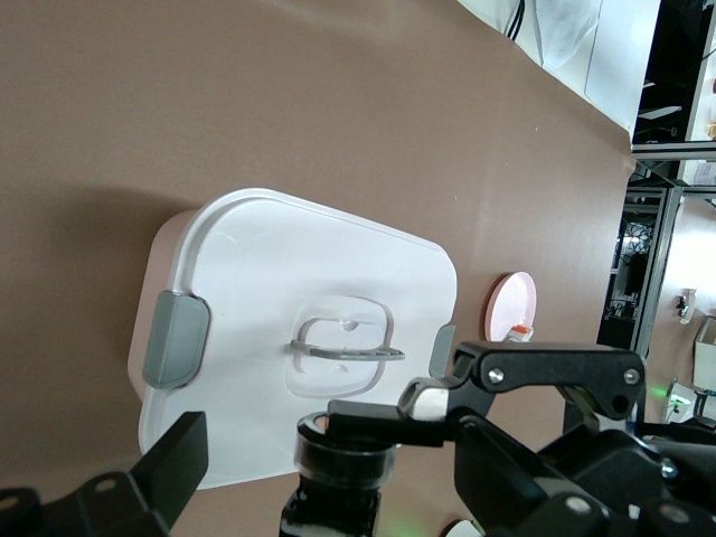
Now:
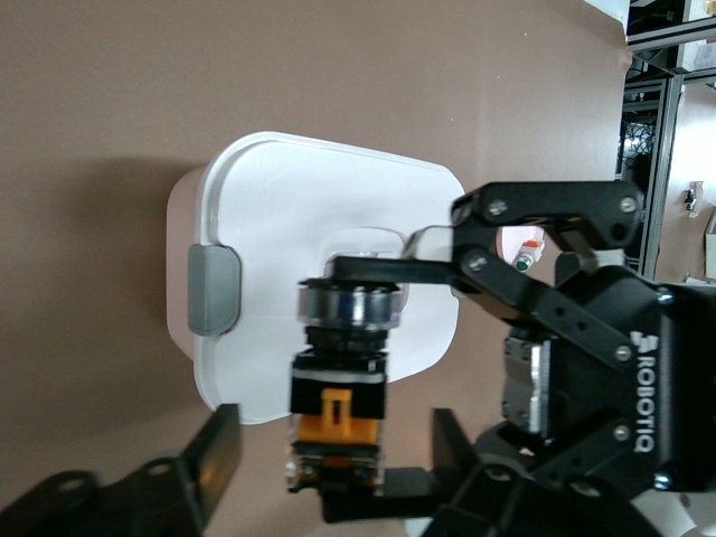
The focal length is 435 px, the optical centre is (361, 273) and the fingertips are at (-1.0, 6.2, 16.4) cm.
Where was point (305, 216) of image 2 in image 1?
[288, 277]
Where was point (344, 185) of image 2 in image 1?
[332, 251]
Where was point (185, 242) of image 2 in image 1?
[160, 284]
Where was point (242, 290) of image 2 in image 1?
[206, 344]
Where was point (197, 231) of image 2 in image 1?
[171, 277]
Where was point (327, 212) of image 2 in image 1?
[311, 275]
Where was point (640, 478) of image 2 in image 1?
out of view
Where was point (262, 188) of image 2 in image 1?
[246, 244]
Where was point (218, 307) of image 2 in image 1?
[178, 359]
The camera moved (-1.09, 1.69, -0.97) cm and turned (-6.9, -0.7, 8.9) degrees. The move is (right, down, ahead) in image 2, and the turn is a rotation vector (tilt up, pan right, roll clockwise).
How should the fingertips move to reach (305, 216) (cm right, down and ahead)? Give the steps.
In image 1: (288, 277)
Lens distortion: small
Without the rotation = (288, 277) rotated by (6.9, 0.7, -8.9) degrees = (291, 236)
Shift in y = 236 − 216 = 20 px
Pixels from centre = 236 − 273 = -37 px
Depth = (focal length × move down − pixels from centre × move ahead) ÷ shift = (435 × 1.69 − (-37) × (-0.97)) ÷ 20 = (735.15 − 35.89) ÷ 20 = 699.26 ÷ 20 = 35.0 cm
Right of the camera = (x − centre x) × depth ÷ focal length = (305 − 361) × 35.0 ÷ 435 = -4.5 cm
Down from the camera = (y − centre y) × depth ÷ focal length = (216 − 273) × 35.0 ÷ 435 = -4.6 cm
Offset = (right, down, depth) − fingertips = (-4.5, -4.6, 35.0) − (-1.0, 6.2, 16.4) = (-3.5, -10.8, 18.6) cm
Would closing now pinch that exact spot? no
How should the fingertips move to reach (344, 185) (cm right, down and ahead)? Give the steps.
In image 1: (332, 251)
Lens distortion: small
Without the rotation = (332, 251) rotated by (6.9, 0.7, -8.9) degrees = (330, 203)
Shift in y = 203 − 185 = 18 px
Pixels from centre = 203 − 273 = -70 px
Depth = (focal length × move down − pixels from centre × move ahead) ÷ shift = (435 × 1.69 − (-70) × (-0.97)) ÷ 18 = (735.15 − 67.9) ÷ 18 = 667.25 ÷ 18 = 37.1 cm
Right of the camera = (x − centre x) × depth ÷ focal length = (344 − 361) × 37.1 ÷ 435 = -1.4 cm
Down from the camera = (y − centre y) × depth ÷ focal length = (185 − 273) × 37.1 ÷ 435 = -7.5 cm
Offset = (right, down, depth) − fingertips = (-1.4, -7.5, 37.1) − (-1.0, 6.2, 16.4) = (-0.4, -13.7, 20.7) cm
Would closing now pinch that exact spot? no
